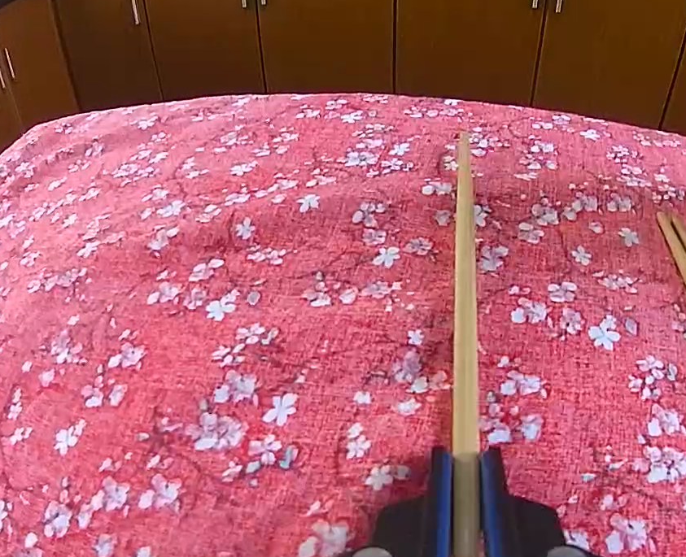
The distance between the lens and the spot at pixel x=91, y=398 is 14.8 centimetres.
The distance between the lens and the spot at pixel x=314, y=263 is 18.1 centimetres.
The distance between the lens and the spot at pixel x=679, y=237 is 17.6 centimetres.
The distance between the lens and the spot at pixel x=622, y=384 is 13.0 centimetres.
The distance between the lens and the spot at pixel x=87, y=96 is 154.0 centimetres.
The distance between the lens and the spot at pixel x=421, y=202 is 20.1 centimetres.
